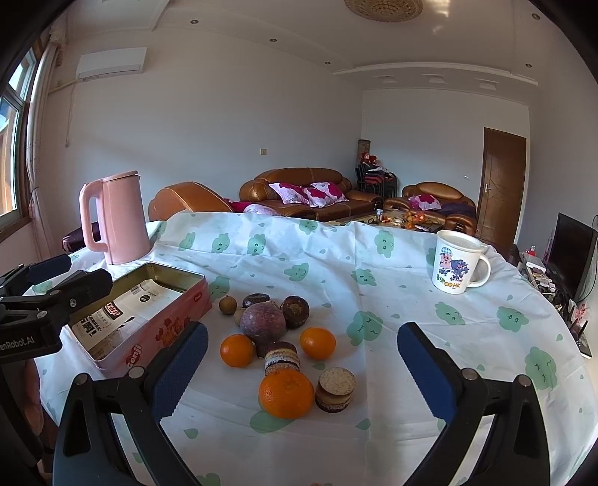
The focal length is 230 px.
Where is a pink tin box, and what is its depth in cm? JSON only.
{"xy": [156, 335], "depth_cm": 21.2}
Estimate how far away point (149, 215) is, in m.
1.81
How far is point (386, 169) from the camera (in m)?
4.16
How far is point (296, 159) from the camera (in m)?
3.34
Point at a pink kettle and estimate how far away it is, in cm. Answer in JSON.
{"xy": [125, 240], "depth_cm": 43.2}
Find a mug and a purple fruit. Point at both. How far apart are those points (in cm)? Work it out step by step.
Mug: pixel (459, 252), depth ≈ 32.1 cm
Purple fruit: pixel (262, 319), depth ≈ 23.4 cm
Gap in the image plane ≈ 31.7 cm
Depth gap = 32.1 - 23.4 = 8.7 cm
Distance = √(gap in the image plane² + depth gap²) = √(31.7² + 8.7²) = 32.9 cm
